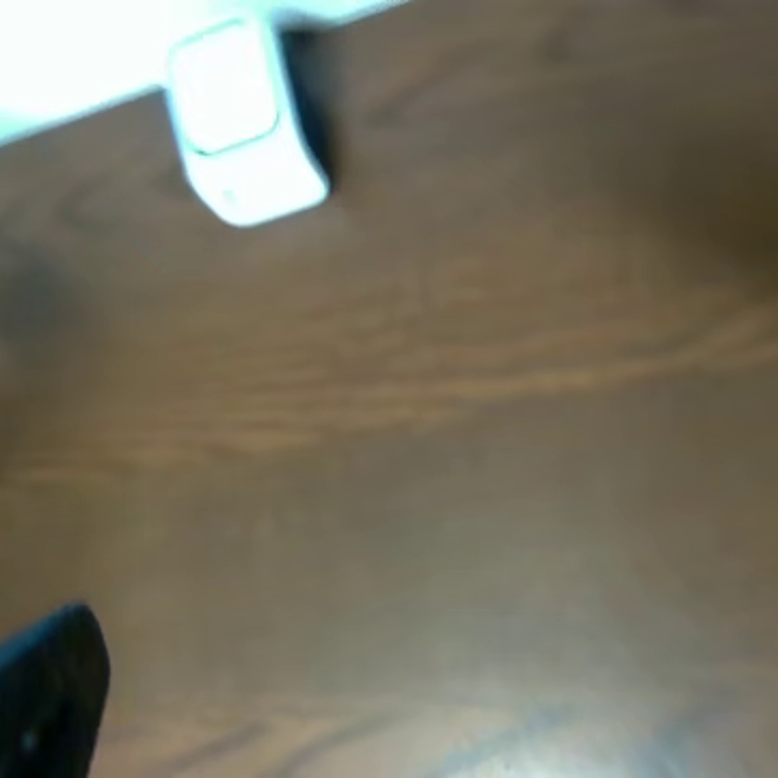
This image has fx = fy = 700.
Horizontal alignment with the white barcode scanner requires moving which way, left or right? left
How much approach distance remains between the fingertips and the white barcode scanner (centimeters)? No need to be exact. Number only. 43
